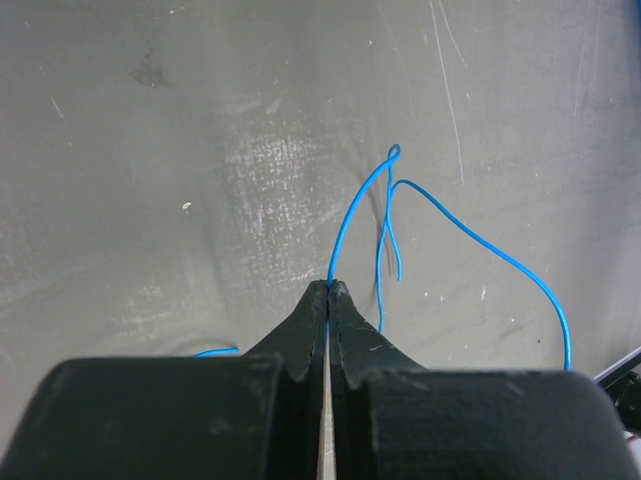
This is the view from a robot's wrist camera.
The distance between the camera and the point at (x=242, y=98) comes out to 7 inches.
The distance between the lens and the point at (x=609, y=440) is 1 inch.
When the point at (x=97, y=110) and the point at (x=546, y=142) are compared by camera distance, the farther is the point at (x=546, y=142).
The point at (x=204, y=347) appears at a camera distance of 8 inches.
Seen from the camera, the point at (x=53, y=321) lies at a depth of 6 inches.
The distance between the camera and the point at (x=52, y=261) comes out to 6 inches.
